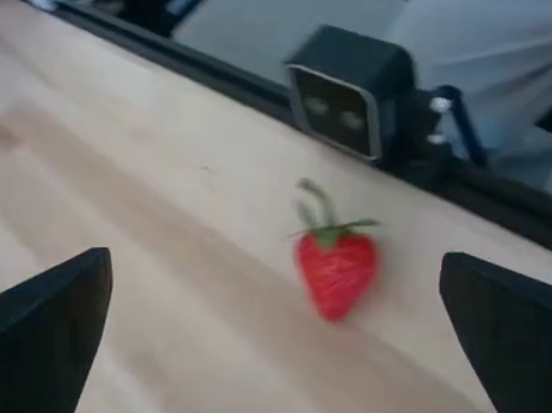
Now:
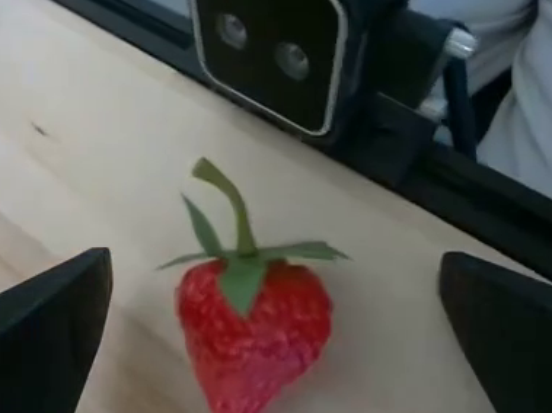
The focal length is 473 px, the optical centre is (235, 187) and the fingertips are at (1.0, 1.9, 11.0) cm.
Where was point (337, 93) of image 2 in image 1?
[378, 138]
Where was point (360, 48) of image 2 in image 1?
[386, 113]
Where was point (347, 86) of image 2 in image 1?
[384, 132]
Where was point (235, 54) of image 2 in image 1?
[322, 118]
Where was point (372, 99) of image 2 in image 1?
[407, 136]
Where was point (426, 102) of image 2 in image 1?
[429, 137]
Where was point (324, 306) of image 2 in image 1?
[375, 248]
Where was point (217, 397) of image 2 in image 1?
[318, 296]
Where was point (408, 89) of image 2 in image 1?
[421, 130]
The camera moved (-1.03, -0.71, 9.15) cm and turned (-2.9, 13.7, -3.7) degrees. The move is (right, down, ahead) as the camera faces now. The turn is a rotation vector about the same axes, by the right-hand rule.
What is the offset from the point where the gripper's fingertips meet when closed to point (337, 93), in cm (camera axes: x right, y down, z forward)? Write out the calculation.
Same point in image 1: (378, 138)
Lens distortion: small
Corrected for the turn = (378, 138) rotated by (2.9, -13.7, 3.7) degrees = (265, 122)
Shift in x = 265 - 337 = -72 px
Pixels from centre = 265 - 235 = 30 px
Depth = (focal length · move right - pixels from centre · move ahead) / shift = (473 · (-1.03) - 30 · 9.15) / (-72) = (-487.19 - 274.5) / (-72) = -761.69 / (-72) = 10.6 cm
Right of the camera = (x - centre x) · depth / focal length = (337 - 235) · 10.6 / 473 = 2.3 cm
Down from the camera = (y - centre y) · depth / focal length = (93 - 187) · 10.6 / 473 = -2.1 cm
Offset = (right, down, depth) - fingertips = (2.3, -2.1, 10.6) - (1.0, 1.9, 11.0) = (1.3, -4.0, -0.4) cm
Between the fingers? no
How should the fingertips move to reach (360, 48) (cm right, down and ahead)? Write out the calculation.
Same point in image 1: (386, 113)
Lens distortion: small
Corrected for the turn = (386, 113) rotated by (2.9, -13.7, 3.7) degrees = (274, 98)
Shift in x = 274 - 360 = -86 px
Pixels from centre = 274 - 235 = 39 px
Depth = (focal length · move right - pixels from centre · move ahead) / shift = (473 · (-1.03) - 39 · 9.15) / (-86) = (-487.19 - 356.85) / (-86) = -844.04 / (-86) = 9.8 cm
Right of the camera = (x - centre x) · depth / focal length = (360 - 235) · 9.8 / 473 = 2.6 cm
Down from the camera = (y - centre y) · depth / focal length = (48 - 187) · 9.8 / 473 = -2.9 cm
Offset = (right, down, depth) - fingertips = (2.6, -2.9, 9.8) - (1.0, 1.9, 11.0) = (1.6, -4.8, -1.2) cm
Between the fingers? no
